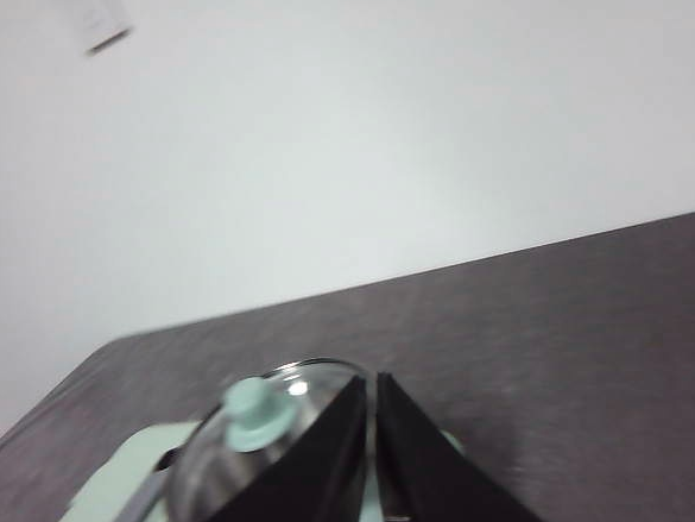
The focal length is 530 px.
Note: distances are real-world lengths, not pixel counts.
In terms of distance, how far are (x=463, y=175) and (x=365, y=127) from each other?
147mm

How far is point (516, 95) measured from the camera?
64.1cm

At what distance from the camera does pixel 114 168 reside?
88.3 cm

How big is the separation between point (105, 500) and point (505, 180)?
56.9cm

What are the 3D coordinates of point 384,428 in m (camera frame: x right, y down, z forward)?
(0.007, 0.031, 0.100)

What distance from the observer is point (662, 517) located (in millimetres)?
349

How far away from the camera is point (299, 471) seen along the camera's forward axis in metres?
0.081

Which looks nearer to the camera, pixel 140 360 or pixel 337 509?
pixel 337 509

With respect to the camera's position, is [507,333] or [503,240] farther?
[503,240]

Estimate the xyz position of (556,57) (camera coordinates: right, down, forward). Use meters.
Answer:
(0.239, -0.232, 0.607)

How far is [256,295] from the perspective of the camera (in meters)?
0.937

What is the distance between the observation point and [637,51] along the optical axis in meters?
0.580

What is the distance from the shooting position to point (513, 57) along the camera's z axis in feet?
2.039

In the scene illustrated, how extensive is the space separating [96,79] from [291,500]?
87.2cm

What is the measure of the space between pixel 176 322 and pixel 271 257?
0.274m

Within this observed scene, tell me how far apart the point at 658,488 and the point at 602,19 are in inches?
18.63

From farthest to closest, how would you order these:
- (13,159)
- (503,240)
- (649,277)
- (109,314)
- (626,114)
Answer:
(109,314) → (13,159) → (503,240) → (626,114) → (649,277)

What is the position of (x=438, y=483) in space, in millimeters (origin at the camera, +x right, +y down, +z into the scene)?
(13, 32, 76)

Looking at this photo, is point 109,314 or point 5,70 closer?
point 5,70

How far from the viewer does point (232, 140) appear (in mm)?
792

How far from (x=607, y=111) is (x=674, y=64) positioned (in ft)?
0.259

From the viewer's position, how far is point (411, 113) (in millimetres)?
691

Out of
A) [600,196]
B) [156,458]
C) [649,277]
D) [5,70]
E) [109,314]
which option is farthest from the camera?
[109,314]
